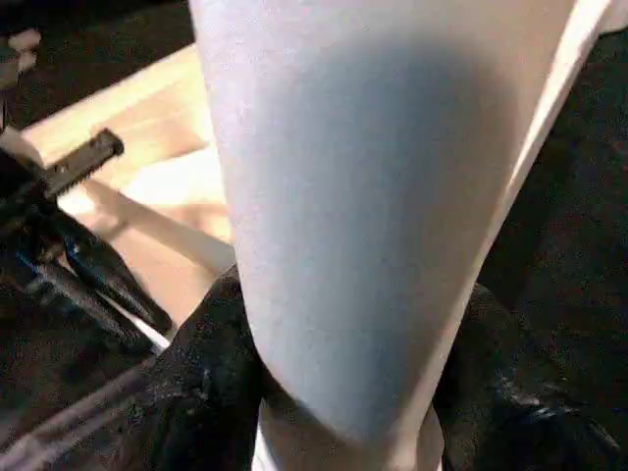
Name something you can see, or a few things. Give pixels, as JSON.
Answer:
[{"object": "leg", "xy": [374, 197]}]

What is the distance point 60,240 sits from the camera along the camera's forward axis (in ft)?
0.695
